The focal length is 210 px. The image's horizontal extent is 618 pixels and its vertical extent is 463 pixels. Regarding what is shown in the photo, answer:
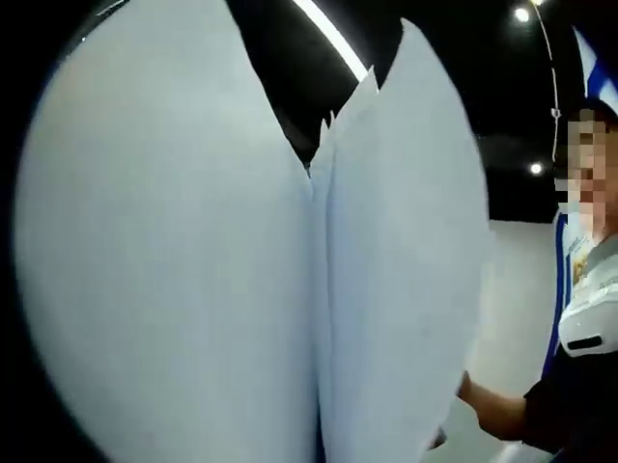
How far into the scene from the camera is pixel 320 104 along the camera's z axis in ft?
6.91

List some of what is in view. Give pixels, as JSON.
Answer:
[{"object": "person", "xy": [579, 318]}, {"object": "white printing papers", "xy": [194, 270]}]
